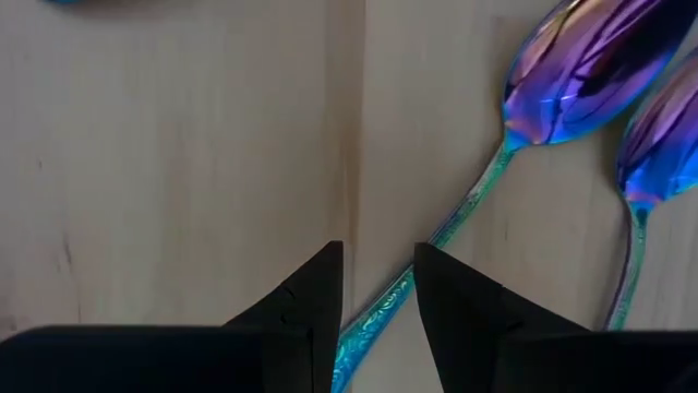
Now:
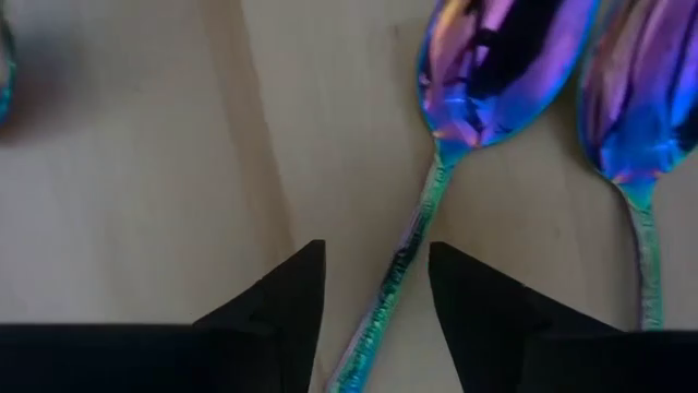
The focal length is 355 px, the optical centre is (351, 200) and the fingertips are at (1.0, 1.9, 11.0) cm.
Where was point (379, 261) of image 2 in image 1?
[417, 235]
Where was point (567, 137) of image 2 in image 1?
[605, 152]
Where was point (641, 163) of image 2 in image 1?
[654, 188]
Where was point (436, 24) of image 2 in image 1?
[554, 22]
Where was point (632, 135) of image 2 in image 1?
[661, 163]
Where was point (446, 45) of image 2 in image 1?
[559, 44]
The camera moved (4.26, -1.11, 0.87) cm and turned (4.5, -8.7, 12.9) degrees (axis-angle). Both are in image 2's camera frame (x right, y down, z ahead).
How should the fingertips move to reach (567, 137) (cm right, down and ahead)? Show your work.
Match in image 1: (605, 152)
Lens distortion: small
Corrected for the turn = (605, 152) rotated by (-4.5, 8.7, -12.9) degrees = (675, 107)
Shift in x = 675 - 567 = 108 px
Pixels from centre = 675 - 351 = 324 px
Depth = (focal length * move right - pixels from centre * move ahead) / shift = (355 * 4.26 - 324 * 0.87) / 108 = (1512.3 - 281.88) / 108 = 1230.42 / 108 = 11.4 cm
Right of the camera = (x - centre x) * depth / focal length = (567 - 351) * 11.4 / 355 = 6.9 cm
Down from the camera = (y - centre y) * depth / focal length = (137 - 200) * 11.4 / 355 = -2.0 cm
From the fingertips = (right, down, depth) - fingertips = (6.9, -2.0, 11.4) - (1.0, 1.9, 11.0) = (5.9, -3.9, 0.4) cm
Would closing now pinch that exact spot? no
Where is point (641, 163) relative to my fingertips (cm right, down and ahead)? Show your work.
Match in image 1: (654, 188)
Lens distortion: small
Corrected for the turn = (654, 188) rotated by (-4.5, 8.7, -12.9) degrees = (749, 132)
Shift in x = 749 - 641 = 108 px
Pixels from centre = 749 - 351 = 398 px
Depth = (focal length * move right - pixels from centre * move ahead) / shift = (355 * 4.26 - 398 * 0.87) / 108 = (1512.3 - 346.26) / 108 = 1166.04 / 108 = 10.8 cm
Right of the camera: about 9.0 cm
Down from the camera: about -1.1 cm
From the fingertips = (right, down, depth) - fingertips = (9.0, -1.1, 10.8) - (1.0, 1.9, 11.0) = (8.0, -3.0, -0.2) cm
Would closing now pinch that exact spot? no
